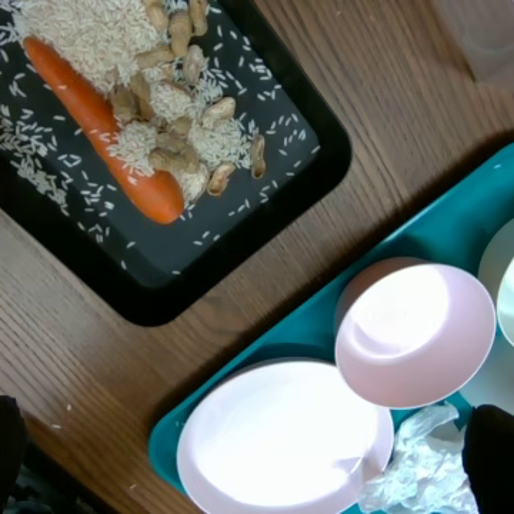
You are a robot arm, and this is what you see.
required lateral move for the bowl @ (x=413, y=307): right
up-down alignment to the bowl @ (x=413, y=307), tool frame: down 12.7 cm
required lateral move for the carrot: left
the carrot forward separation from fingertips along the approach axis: 20.8 cm
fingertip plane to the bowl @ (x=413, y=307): 24.6 cm
